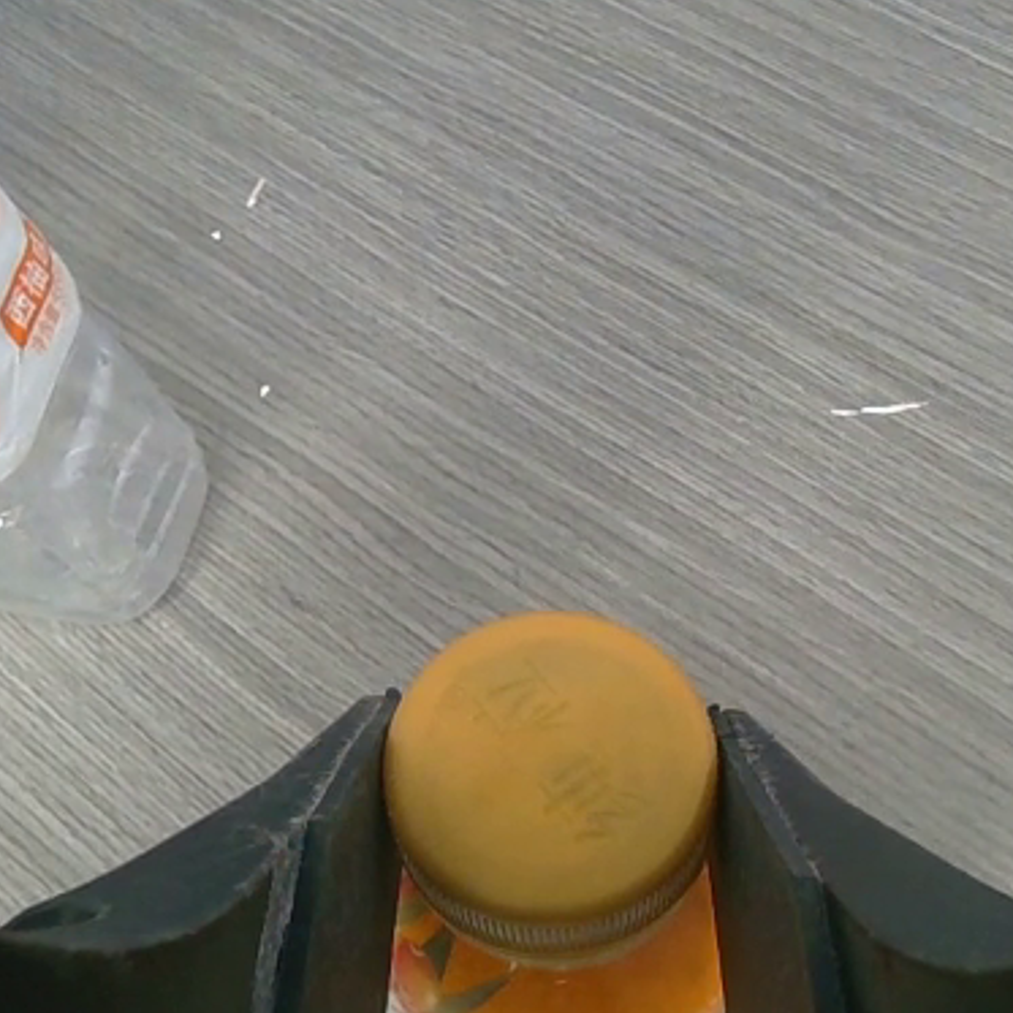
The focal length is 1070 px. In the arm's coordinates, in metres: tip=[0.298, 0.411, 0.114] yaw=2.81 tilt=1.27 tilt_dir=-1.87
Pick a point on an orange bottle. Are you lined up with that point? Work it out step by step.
Orange bottle: at (549, 759)
Going straight down, the gripper lands at: (559, 737)
Gap right in the picture: about 0.002 m
Gap up in the picture: about -0.010 m
Picture right, in the arm's axes = (cos(yaw), sin(yaw)) = (cos(2.81), sin(2.81)) = (-0.946, 0.326)
Picture up, in the arm's axes = (-sin(yaw), cos(yaw)) = (-0.326, -0.946)
Move = gap right * picture right + gap up * picture up = 0.002 * (-0.946, 0.326) + (-0.010) * (-0.326, -0.946) = (0.001, 0.010) m
Goal = tip + move = (0.298, 0.411) + (0.001, 0.010) = (0.299, 0.421) m
Distance to move = sqrt(0.001^2 + 0.010^2) = 0.010 m
Lined up (within 0.02 m)? 0.010 < 0.02, so yes
